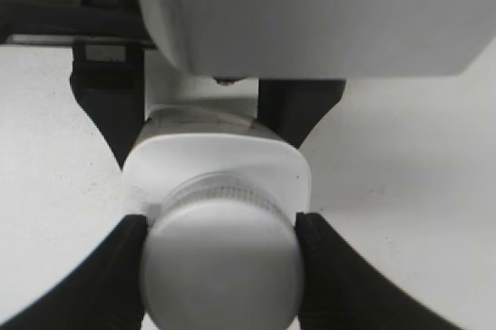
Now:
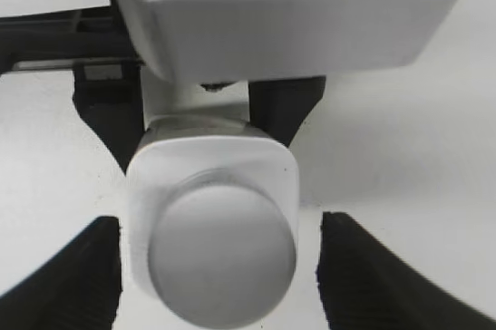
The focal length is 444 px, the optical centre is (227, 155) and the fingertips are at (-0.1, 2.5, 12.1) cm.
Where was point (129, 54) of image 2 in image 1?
[136, 36]
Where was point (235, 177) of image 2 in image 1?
[243, 182]
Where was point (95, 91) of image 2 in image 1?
[95, 73]
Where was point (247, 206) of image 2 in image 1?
[255, 220]
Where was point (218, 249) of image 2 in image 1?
[217, 269]
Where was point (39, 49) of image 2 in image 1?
[36, 22]
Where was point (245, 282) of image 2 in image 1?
[244, 308]
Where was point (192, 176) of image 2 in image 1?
[196, 177]
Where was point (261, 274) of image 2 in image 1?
[263, 300]
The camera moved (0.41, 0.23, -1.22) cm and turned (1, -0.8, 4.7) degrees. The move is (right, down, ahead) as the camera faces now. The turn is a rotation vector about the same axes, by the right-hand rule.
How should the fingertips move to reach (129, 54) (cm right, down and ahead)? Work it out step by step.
In image 1: (136, 36)
Lens distortion: small
With the camera's turn undone = (136, 36) rotated by (-1, 0.8, -4.7) degrees = (134, 52)
Disparity in x = 134 - 129 = 5 px, too small to triangulate
Depth by eye ~ 15.8 cm
Right of the camera = (x - centre x) * depth / focal length = (129 - 227) * 15.8 / 444 = -3.5 cm
Down from the camera = (y - centre y) * depth / focal length = (54 - 155) * 15.8 / 444 = -3.6 cm
From the fingertips = (right, down, depth) - fingertips = (-3.5, -3.6, 15.8) - (-0.1, 2.5, 12.1) = (-3.4, -6.1, 3.7) cm
If I closed now, would that point be between the fingertips? no
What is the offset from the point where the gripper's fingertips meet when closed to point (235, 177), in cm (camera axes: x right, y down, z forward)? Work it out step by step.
In image 1: (243, 182)
Lens distortion: small
With the camera's turn undone = (243, 182) rotated by (-1, 0.8, -4.7) degrees = (252, 188)
Disparity in x = 252 - 235 = 17 px
Pixels from centre = 252 - 227 = 25 px
Depth = (focal length * move right - pixels from centre * move ahead) / disparity = (444 * 0.41 - 25 * (-1.22)) / 17 = (182.04 - (-30.5)) / 17 = 212.54 / 17 = 12.5 cm
Right of the camera = (x - centre x) * depth / focal length = (235 - 227) * 12.5 / 444 = 0.2 cm
Down from the camera = (y - centre y) * depth / focal length = (177 - 155) * 12.5 / 444 = 0.6 cm
From the fingertips = (right, down, depth) - fingertips = (0.2, 0.6, 12.5) - (-0.1, 2.5, 12.1) = (0.3, -1.9, 0.4) cm
If I closed now, would that point be between the fingertips? maybe
